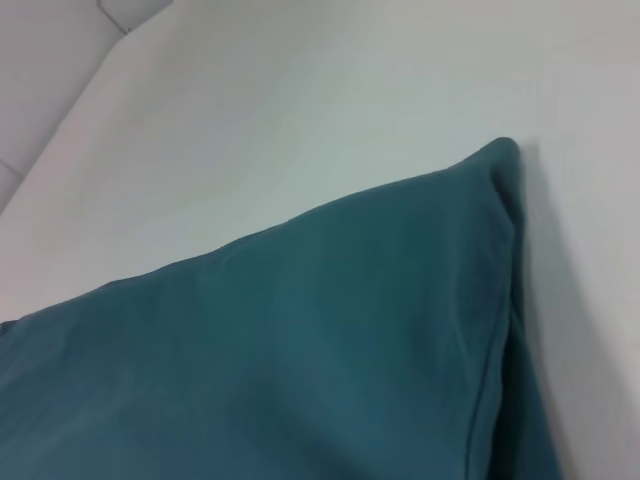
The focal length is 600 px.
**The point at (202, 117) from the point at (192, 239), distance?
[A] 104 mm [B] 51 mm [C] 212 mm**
[C]

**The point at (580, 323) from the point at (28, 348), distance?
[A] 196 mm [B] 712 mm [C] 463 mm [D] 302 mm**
[C]

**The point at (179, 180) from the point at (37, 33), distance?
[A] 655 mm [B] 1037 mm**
[A]

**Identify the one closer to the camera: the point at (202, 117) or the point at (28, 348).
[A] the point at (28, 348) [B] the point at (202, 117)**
[A]

